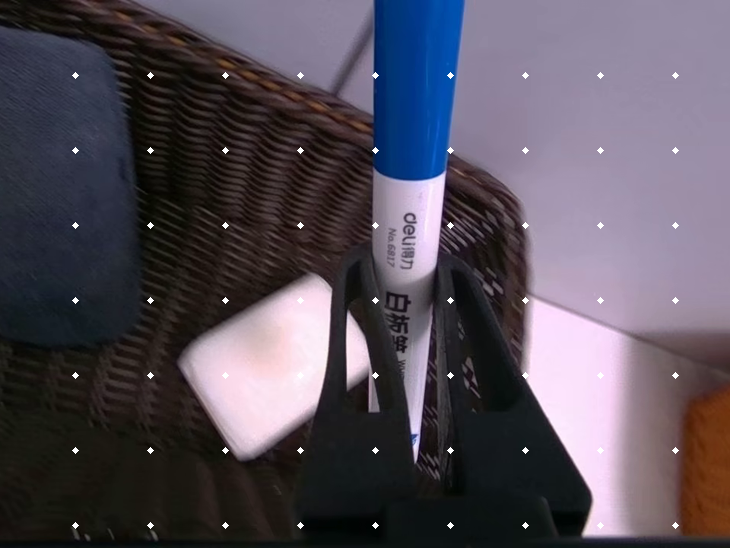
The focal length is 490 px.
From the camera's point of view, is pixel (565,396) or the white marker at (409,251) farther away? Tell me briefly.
As for the white marker at (409,251) and pixel (565,396), the farther away is pixel (565,396).
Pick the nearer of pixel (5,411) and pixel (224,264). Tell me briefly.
Between pixel (5,411) and pixel (224,264), the one that comes first in depth is pixel (5,411).
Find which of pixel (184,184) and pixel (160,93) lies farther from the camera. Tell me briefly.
Depth comparison of pixel (184,184) and pixel (160,93): the farther is pixel (184,184).
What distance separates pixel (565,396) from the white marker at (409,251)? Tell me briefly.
The white marker at (409,251) lies at a distance from pixel (565,396) of about 30 centimeters.
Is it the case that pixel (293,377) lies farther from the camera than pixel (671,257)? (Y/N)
N
